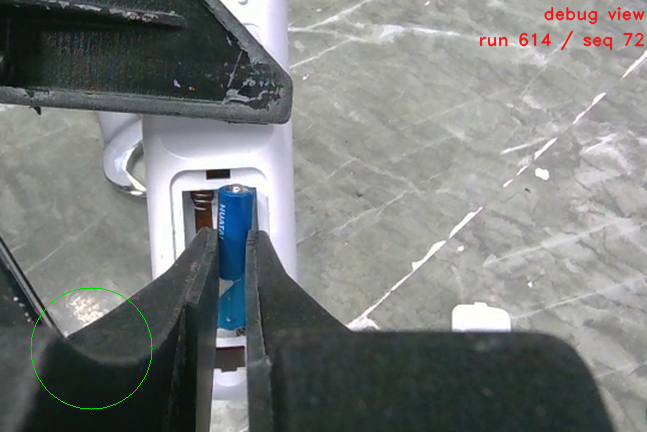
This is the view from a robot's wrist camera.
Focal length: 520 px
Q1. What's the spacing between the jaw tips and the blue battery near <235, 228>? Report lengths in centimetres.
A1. 0.7 cm

